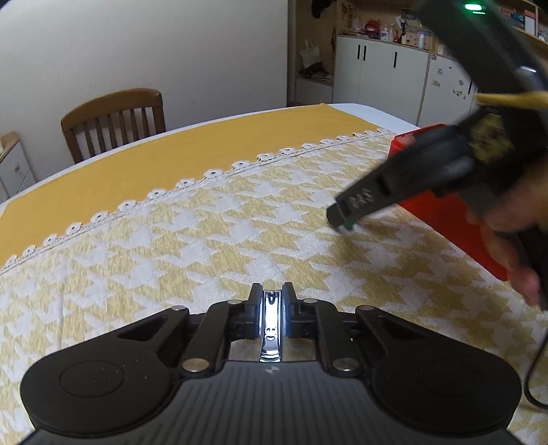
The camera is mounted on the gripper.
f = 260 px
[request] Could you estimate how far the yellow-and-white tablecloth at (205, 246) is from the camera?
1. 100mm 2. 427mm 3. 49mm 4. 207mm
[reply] 4. 207mm
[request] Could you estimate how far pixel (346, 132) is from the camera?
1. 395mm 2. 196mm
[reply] 1. 395mm
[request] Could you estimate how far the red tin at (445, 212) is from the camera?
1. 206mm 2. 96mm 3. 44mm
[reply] 1. 206mm
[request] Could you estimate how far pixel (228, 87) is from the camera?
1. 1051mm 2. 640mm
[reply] 1. 1051mm
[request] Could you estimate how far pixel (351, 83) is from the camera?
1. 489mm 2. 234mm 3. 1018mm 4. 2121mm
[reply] 4. 2121mm
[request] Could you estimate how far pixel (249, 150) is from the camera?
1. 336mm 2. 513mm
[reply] 1. 336mm
